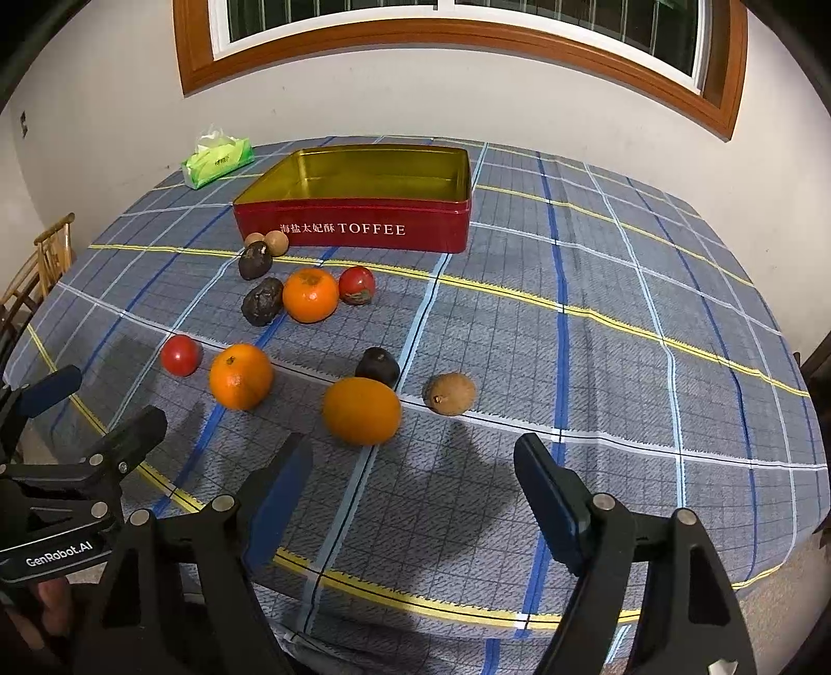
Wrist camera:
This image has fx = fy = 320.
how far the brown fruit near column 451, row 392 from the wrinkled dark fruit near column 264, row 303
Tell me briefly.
About 5.6 in apart.
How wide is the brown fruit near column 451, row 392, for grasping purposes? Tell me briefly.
Approximately 1.1 in.
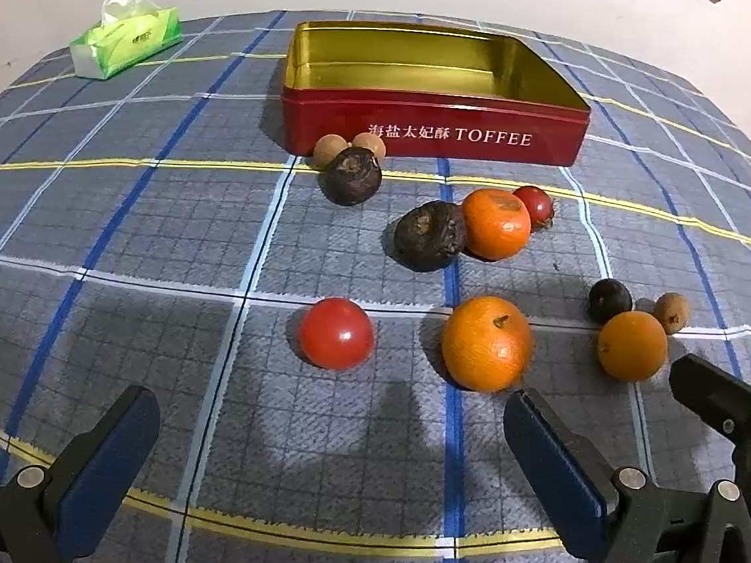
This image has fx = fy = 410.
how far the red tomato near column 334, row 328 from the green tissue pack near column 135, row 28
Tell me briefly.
About 18.7 in apart.
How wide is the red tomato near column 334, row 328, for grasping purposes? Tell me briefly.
Approximately 1.2 in.
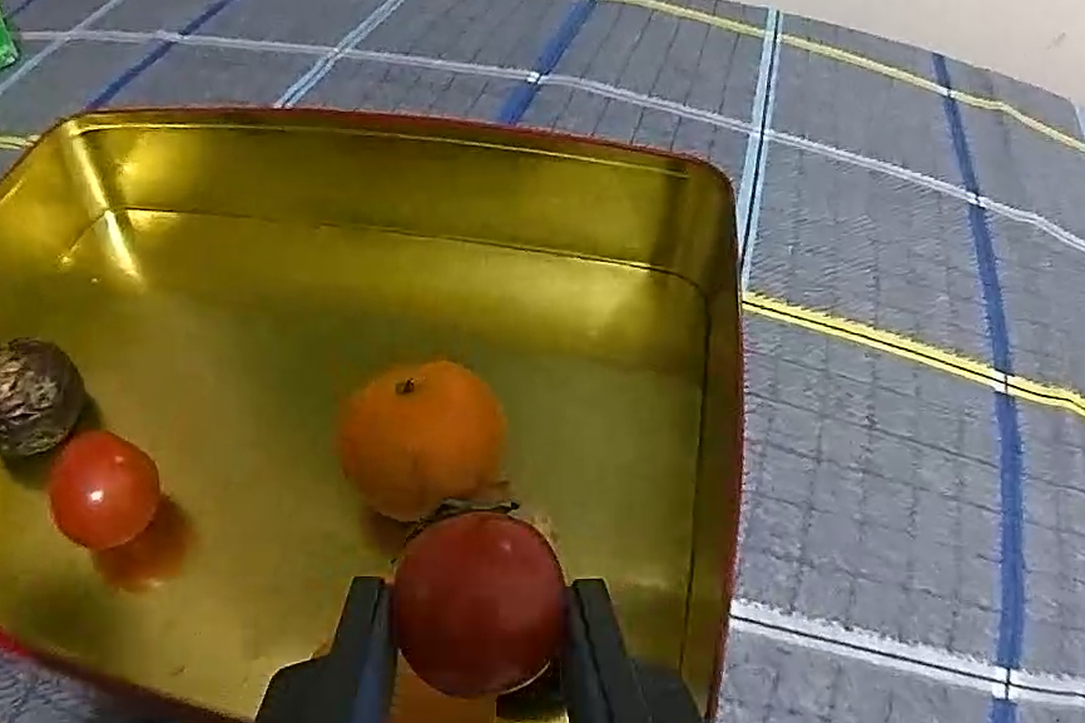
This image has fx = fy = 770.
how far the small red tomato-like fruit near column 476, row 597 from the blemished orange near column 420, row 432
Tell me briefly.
About 2.9 in apart.
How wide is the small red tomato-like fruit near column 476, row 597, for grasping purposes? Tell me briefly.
Approximately 1.0 in.
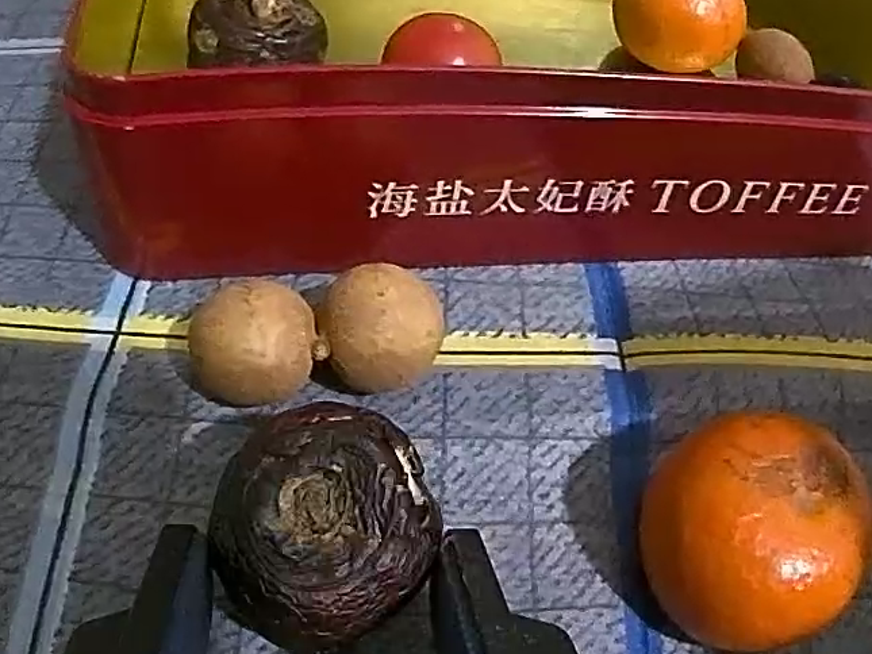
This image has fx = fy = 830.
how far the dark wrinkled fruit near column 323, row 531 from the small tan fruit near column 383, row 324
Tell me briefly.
About 1.8 in apart.
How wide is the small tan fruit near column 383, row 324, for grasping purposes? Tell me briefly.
Approximately 0.9 in.
